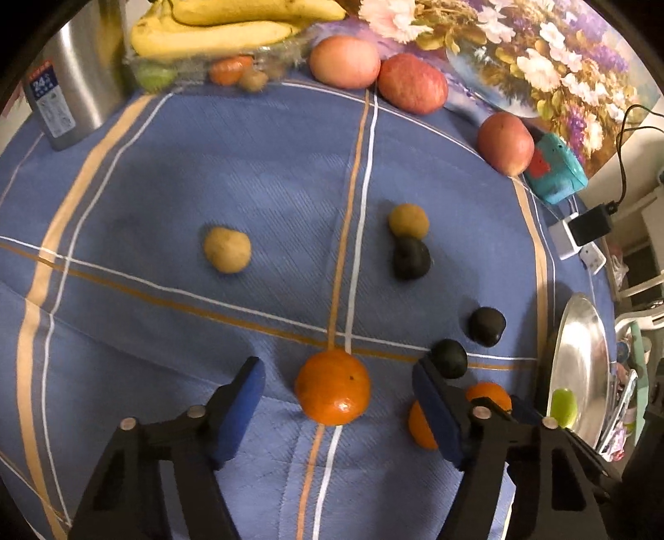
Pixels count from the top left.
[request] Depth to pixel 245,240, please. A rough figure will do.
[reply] 12 cm.
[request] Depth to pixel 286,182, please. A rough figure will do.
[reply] 16 cm.
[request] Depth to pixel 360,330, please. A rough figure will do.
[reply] 14 cm.
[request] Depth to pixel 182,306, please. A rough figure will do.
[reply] 12 cm.
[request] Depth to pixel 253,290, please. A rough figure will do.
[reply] 13 cm.
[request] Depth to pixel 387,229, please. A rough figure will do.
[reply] 17 cm.
